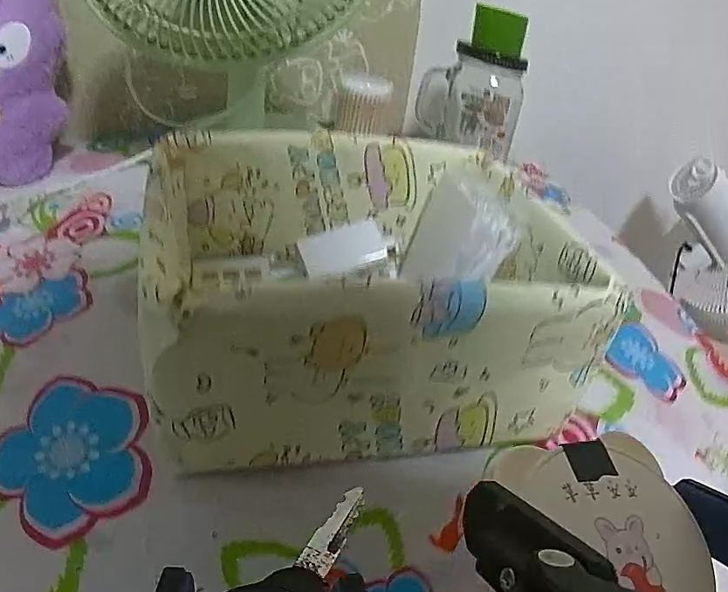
**At what distance from the camera does the purple plush toy at [0, 81] appear? Roughly is fine.**
Roughly 15 inches.

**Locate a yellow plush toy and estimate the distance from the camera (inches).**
This image doesn't seem to have a yellow plush toy in it.

**The surface at [457, 551] and the surface at [210, 122]: which is further from the camera?**
The surface at [210, 122].

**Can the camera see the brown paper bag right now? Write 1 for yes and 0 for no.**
0

